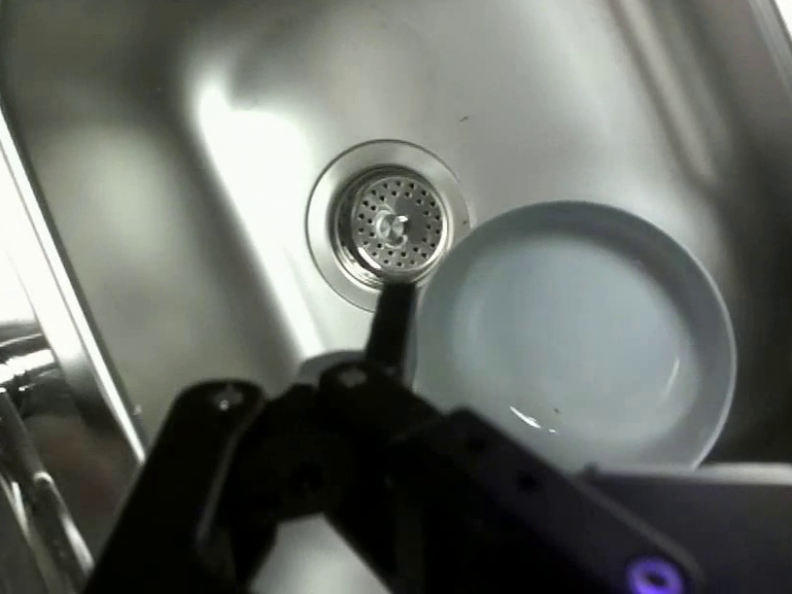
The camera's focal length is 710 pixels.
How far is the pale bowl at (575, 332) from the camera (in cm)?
39.7
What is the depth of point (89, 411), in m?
0.359
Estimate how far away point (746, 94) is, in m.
0.387
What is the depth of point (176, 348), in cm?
41.0
